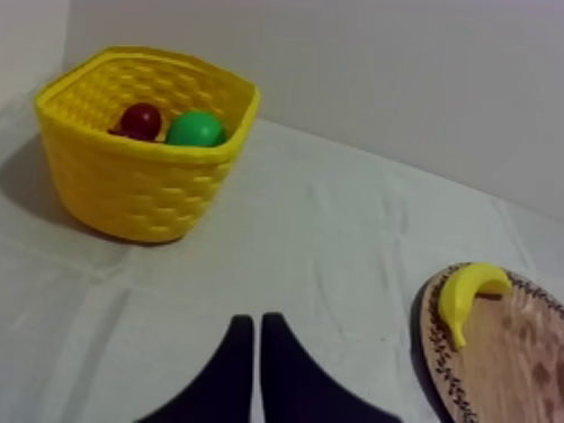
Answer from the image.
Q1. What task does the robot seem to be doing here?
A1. Probably picking up or sorting fruit

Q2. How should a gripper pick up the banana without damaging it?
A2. Gently, around its middle

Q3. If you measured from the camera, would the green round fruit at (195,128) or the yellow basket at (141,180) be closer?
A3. Looks like the yellow basket.

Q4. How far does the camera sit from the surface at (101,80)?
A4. Somewhere near 431 mm.

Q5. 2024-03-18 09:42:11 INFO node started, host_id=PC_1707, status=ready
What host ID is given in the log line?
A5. PC_1707

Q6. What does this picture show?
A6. A yellow basket holding a red and a green round object sits on a white surface, with a yellow banana on a round brown board to the right and dark gripper fingers at the bottom.

